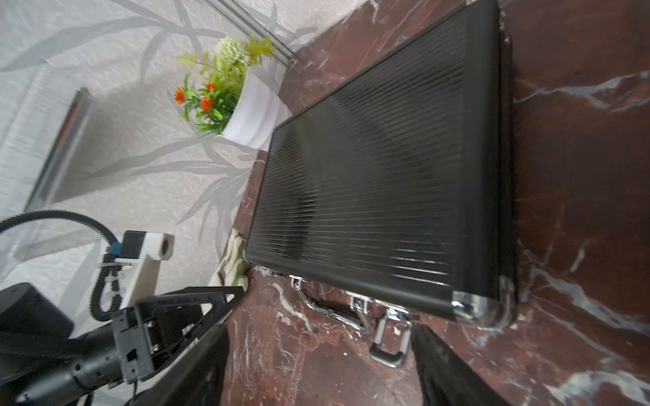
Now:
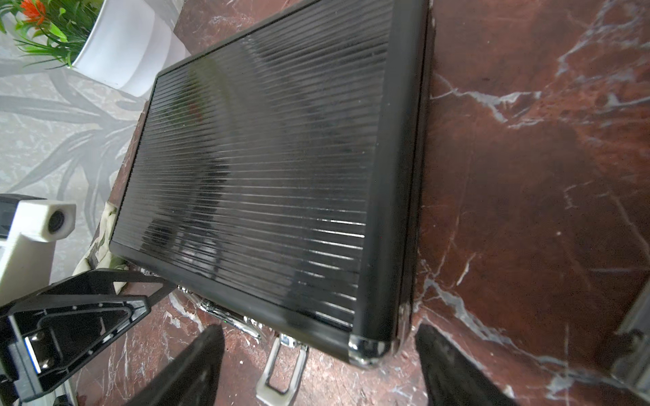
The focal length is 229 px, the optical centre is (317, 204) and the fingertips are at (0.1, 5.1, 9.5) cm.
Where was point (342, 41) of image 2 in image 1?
[422, 75]
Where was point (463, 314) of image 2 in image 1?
[583, 301]
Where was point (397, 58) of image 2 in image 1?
[475, 75]
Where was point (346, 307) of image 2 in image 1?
[446, 272]
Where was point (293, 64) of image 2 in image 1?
[378, 102]
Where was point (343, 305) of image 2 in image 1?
[443, 271]
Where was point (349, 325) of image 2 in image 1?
[451, 287]
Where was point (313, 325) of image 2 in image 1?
[418, 292]
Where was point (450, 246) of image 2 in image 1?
[557, 234]
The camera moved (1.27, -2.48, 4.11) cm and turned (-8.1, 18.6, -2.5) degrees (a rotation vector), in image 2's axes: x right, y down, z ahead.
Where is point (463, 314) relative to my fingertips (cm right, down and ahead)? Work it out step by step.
Same point in image 1: (583, 301)
Lens distortion: small
Corrected for the turn = (583, 301) rotated by (8.1, -18.6, 2.5) degrees = (444, 254)
Parallax in y = 254 − 314 = -60 px
Pixels from centre = 254 − 204 = 50 px
Depth = (focal length × move down − pixels from centre × move ahead) ÷ parallax = (229 × (-2.48) − 50 × 4.11) ÷ (-60) = (-567.92 − 205.5) ÷ (-60) = -773.42 ÷ (-60) = 12.9 cm
Right of the camera ≈ 8.3 cm
Down from the camera ≈ 5.8 cm
Offset = (right, down, depth) − fingertips = (8.3, 5.8, 12.9) − (0.1, 5.1, 9.5) = (8.2, 0.7, 3.4) cm
Between the fingers? no
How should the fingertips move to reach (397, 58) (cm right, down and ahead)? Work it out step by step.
Same point in image 1: (475, 75)
Lens distortion: small
Corrected for the turn = (475, 75) rotated by (8.1, -18.6, 2.5) degrees = (396, 59)
Parallax in x = 396 − 397 = -1 px, too small to triangulate
Estimated depth ≈ 11.4 cm
Right of the camera ≈ 4.0 cm
Down from the camera ≈ -6.8 cm
Offset = (right, down, depth) − fingertips = (4.0, -6.8, 11.4) − (0.1, 5.1, 9.5) = (3.9, -11.9, 1.9) cm
Between the fingers? no
